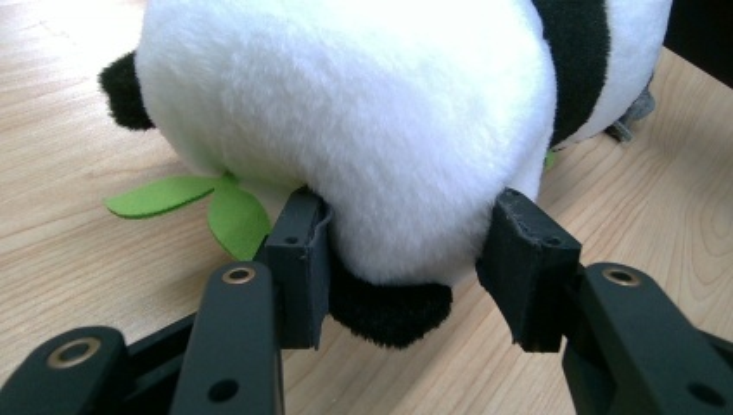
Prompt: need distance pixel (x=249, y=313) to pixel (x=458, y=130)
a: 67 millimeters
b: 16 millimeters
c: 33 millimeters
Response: a: 67 millimeters

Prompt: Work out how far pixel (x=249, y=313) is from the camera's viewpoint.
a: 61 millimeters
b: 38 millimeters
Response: a: 61 millimeters

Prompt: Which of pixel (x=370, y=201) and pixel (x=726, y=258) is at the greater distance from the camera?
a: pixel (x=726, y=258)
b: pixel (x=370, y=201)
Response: a: pixel (x=726, y=258)

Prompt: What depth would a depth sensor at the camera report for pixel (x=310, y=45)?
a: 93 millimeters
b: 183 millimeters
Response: a: 93 millimeters

